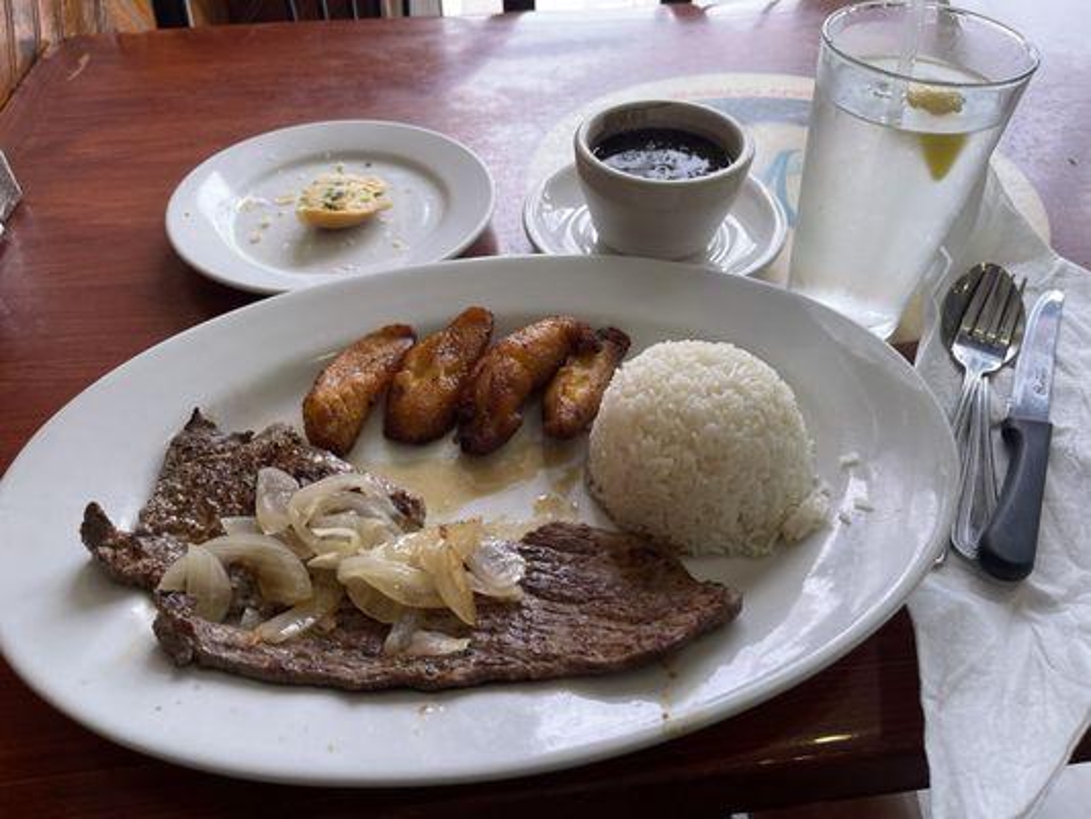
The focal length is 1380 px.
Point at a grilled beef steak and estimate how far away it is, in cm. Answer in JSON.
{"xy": [506, 641], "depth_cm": 51.3}
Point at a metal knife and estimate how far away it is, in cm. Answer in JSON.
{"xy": [1024, 449], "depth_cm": 56.9}
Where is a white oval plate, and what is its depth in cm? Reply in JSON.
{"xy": [293, 252], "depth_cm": 72.1}
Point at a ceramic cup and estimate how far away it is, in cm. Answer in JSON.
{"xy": [660, 199], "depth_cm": 65.0}
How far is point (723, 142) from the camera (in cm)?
68.2
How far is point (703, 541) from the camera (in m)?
0.57
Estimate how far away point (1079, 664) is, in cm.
50.3
